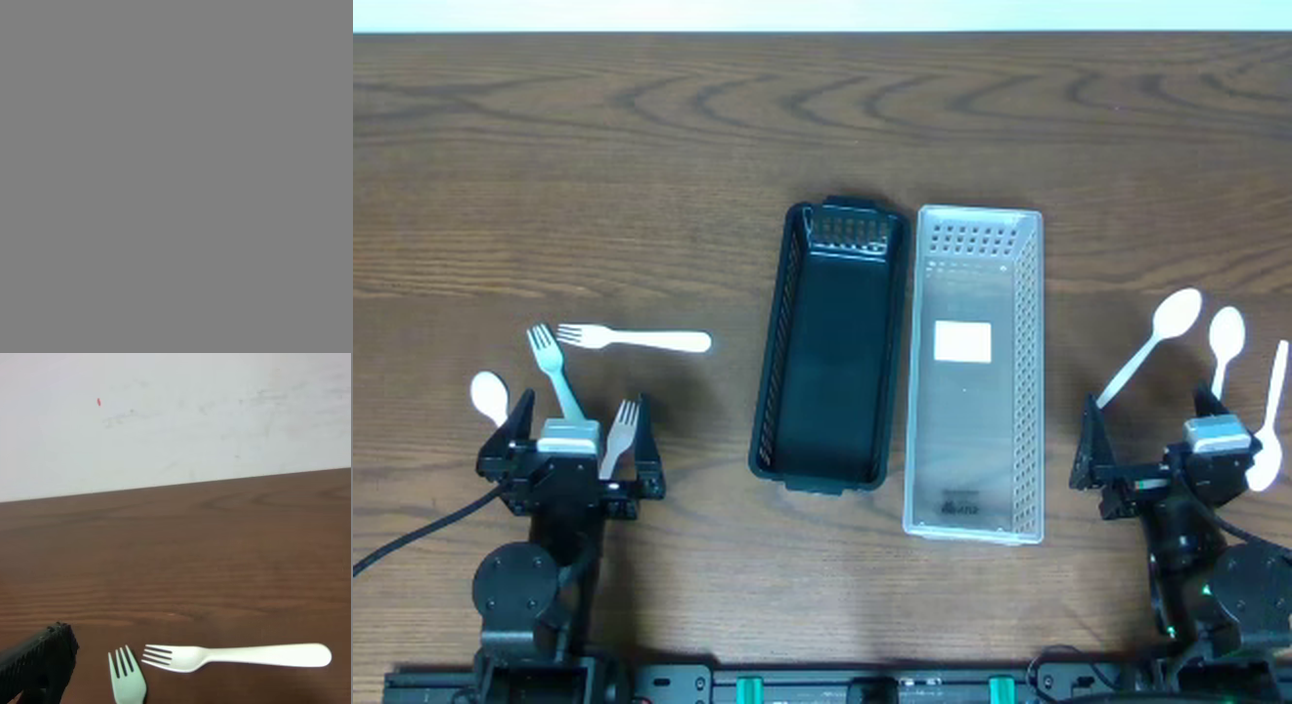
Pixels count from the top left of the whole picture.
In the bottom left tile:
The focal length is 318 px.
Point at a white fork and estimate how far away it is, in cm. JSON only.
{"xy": [237, 656], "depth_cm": 27.6}
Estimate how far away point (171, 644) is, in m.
0.298
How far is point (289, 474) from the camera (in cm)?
59.8
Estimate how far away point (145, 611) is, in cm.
33.6
